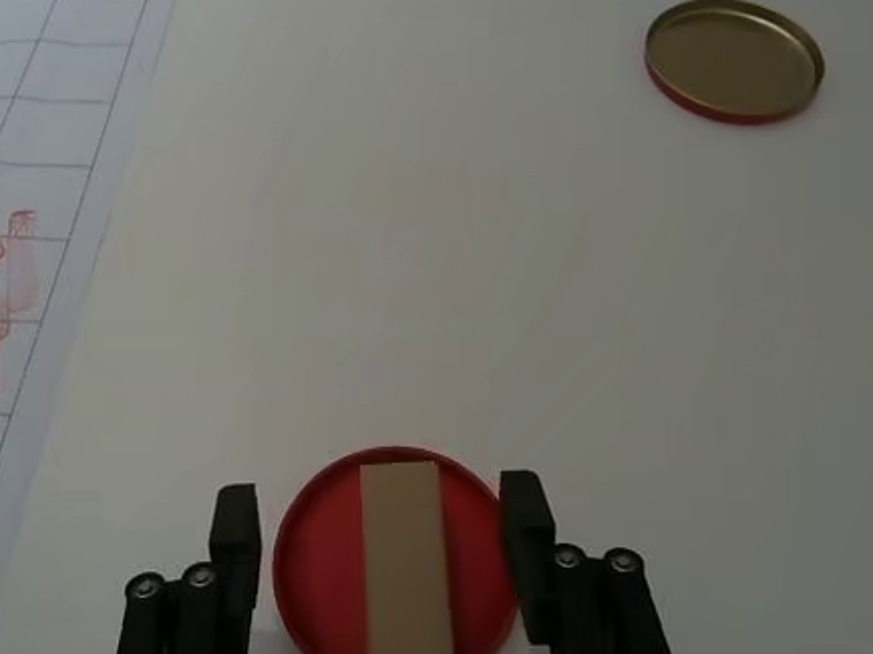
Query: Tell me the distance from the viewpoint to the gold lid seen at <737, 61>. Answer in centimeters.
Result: Approx. 29.7 centimeters
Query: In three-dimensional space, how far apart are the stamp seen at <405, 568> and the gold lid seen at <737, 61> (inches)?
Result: Approx. 9.1 inches
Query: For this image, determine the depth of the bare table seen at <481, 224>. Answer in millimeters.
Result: Approx. 269 millimeters
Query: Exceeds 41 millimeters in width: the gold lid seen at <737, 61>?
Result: Yes
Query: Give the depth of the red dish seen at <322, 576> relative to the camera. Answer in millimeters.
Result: Approx. 203 millimeters
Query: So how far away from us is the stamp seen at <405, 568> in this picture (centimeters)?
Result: Approx. 19.1 centimeters
